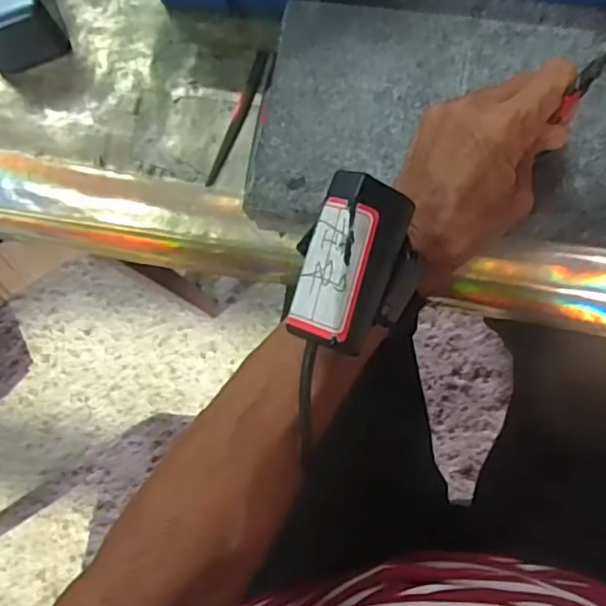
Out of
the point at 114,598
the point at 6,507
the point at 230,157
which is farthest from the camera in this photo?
the point at 6,507

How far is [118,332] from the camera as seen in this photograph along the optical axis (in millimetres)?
940

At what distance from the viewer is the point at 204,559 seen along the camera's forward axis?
0.248 metres

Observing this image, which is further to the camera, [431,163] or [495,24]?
[495,24]

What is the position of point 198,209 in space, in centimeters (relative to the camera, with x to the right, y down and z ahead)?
(-7.1, -6.4, 42.2)

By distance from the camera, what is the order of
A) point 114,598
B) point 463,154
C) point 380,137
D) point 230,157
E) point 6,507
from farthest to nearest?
point 6,507 → point 230,157 → point 380,137 → point 463,154 → point 114,598

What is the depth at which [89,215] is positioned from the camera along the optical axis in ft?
1.417

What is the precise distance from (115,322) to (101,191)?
1.785 feet

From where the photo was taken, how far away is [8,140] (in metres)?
0.425

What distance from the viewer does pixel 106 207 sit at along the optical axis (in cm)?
42.7

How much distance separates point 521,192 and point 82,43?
0.329 metres

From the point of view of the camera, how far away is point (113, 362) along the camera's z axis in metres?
0.939

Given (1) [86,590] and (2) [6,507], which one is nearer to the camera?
(1) [86,590]

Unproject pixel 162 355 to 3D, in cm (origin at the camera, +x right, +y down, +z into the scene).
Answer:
(-21.1, 7.9, 94.2)

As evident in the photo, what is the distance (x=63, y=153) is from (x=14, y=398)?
62.9 cm

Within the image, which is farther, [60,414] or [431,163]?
[60,414]

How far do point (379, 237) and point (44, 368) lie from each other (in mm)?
820

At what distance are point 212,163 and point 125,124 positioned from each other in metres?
0.065

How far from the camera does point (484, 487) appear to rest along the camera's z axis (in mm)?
468

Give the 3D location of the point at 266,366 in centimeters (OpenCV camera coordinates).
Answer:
(-1.6, 2.9, 28.1)

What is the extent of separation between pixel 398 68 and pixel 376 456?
271 millimetres

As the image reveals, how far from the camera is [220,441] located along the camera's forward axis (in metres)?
0.265

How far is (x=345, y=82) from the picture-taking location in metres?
0.362
